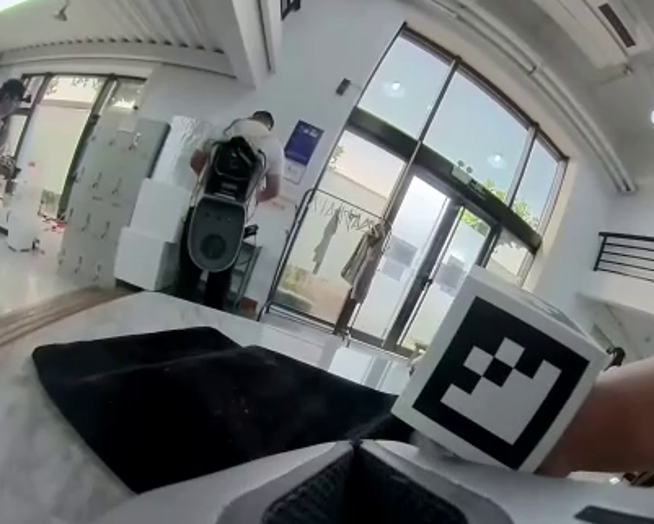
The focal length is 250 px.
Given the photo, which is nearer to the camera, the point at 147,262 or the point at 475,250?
the point at 147,262

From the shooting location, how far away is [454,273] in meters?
3.198

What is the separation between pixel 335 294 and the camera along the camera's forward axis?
299.9cm

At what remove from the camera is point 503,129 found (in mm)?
3121

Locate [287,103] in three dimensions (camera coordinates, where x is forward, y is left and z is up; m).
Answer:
(2.589, 0.441, 1.736)

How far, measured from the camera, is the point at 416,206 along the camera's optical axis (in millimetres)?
3081

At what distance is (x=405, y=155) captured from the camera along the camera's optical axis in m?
2.971

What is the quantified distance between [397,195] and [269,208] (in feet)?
4.965

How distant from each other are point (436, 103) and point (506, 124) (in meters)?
1.263

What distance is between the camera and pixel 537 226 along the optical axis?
3.289 meters

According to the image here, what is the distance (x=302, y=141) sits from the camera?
2.630 metres

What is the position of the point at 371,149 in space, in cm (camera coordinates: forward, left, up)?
(294.5, -50.5, 138.1)

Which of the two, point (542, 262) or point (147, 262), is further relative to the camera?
point (542, 262)

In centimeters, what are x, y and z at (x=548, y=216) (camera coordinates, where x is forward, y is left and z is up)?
(324.1, -360.9, 97.1)

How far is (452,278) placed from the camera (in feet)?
10.499

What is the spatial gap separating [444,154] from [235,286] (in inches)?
118.27

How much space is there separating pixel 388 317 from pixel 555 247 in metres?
2.947

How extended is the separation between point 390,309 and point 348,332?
2.137 feet

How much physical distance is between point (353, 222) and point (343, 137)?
1.042 metres

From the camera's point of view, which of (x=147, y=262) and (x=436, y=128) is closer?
(x=147, y=262)

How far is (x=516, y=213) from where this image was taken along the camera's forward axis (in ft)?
10.458
